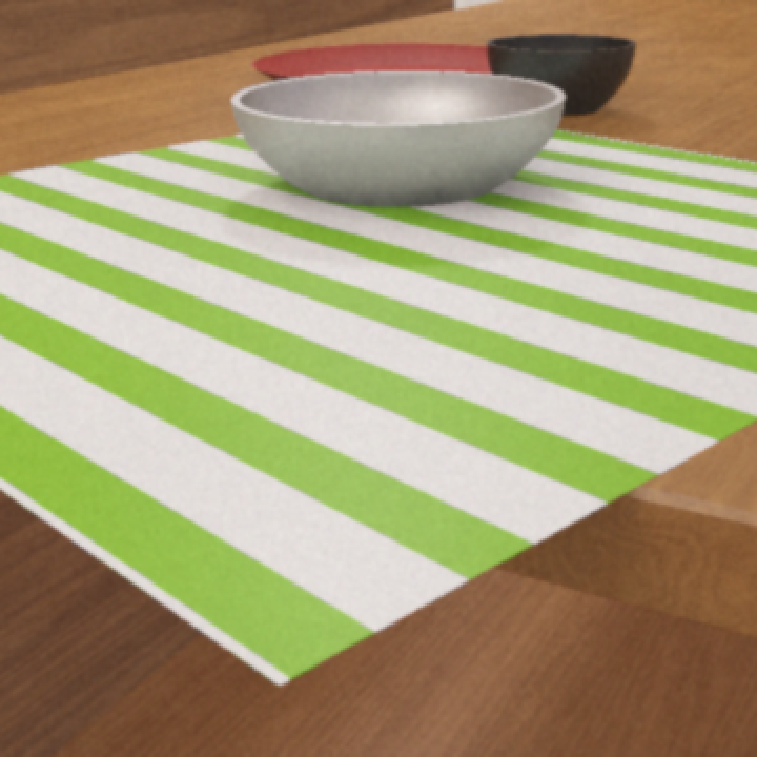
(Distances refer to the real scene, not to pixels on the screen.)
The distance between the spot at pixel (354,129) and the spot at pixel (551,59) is 9 inches.
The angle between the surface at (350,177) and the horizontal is 49 degrees.
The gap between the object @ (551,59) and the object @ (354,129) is 4 inches.
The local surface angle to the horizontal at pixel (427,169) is 55 degrees.
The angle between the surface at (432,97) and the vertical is 23 degrees.
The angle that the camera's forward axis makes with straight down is 68 degrees.
